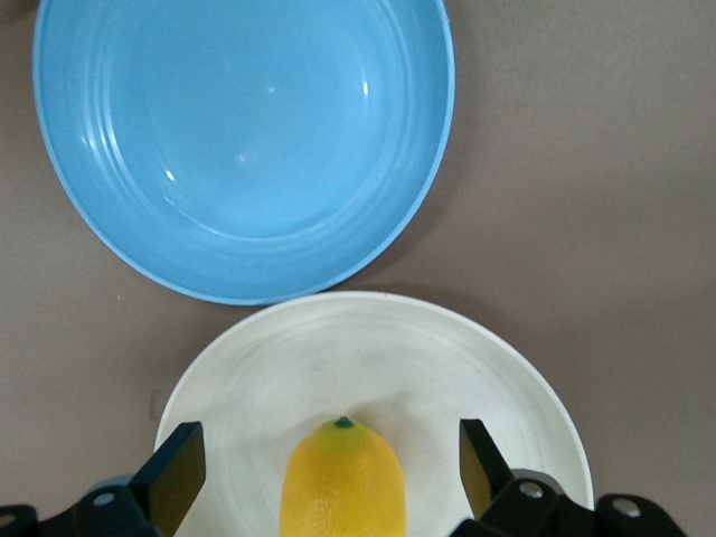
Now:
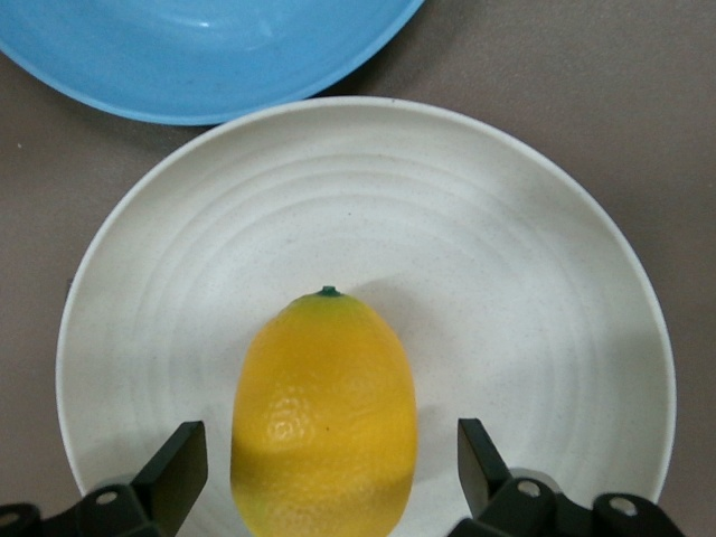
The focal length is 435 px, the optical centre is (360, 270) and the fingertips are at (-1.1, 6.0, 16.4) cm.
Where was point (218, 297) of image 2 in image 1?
[264, 406]
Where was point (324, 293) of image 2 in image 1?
[341, 424]
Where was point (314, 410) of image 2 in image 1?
[335, 517]
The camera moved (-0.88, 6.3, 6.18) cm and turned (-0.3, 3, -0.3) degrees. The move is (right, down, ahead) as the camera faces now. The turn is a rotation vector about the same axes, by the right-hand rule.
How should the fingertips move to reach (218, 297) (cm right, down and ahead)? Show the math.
In image 1: (264, 406)
Lens distortion: small
Corrected for the turn = (264, 406) rotated by (0.3, -3, 0.3) degrees = (239, 405)
Parallax in y = 405 - 297 = 108 px
Pixels from centre = 405 - 270 = 135 px
Depth = (focal length × move down - pixels from centre × move ahead) / parallax = (435 × 6.3 - 135 × 6.18) / 108 = (2740.5 - 834.3) / 108 = 1906.2 / 108 = 17.7 cm
Right of the camera = (x - centre x) × depth / focal length = (218 - 360) × 17.7 / 435 = -5.8 cm
Down from the camera = (y - centre y) × depth / focal length = (297 - 270) × 17.7 / 435 = 1.1 cm
From the fingertips = (right, down, depth) - fingertips = (-5.8, 1.1, 17.7) - (-1.1, 6.0, 16.4) = (-4.7, -4.9, 1.3) cm
Between the fingers? no
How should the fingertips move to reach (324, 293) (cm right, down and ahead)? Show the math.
In image 1: (341, 424)
Lens distortion: small
Corrected for the turn = (341, 424) rotated by (0.3, -3, 0.3) degrees = (317, 422)
Parallax in y = 422 - 293 = 129 px
Pixels from centre = 422 - 270 = 152 px
Depth = (focal length × move down - pixels from centre × move ahead) / parallax = (435 × 6.3 - 152 × 6.18) / 129 = (2740.5 - 939.36) / 129 = 1801.14 / 129 = 14.0 cm
Right of the camera = (x - centre x) × depth / focal length = (324 - 360) × 14.0 / 435 = -1.2 cm
Down from the camera = (y - centre y) × depth / focal length = (293 - 270) × 14.0 / 435 = 0.7 cm
From the fingertips = (right, down, depth) - fingertips = (-1.2, 0.7, 14.0) - (-1.1, 6.0, 16.4) = (-0.1, -5.3, -2.4) cm
Between the fingers? no
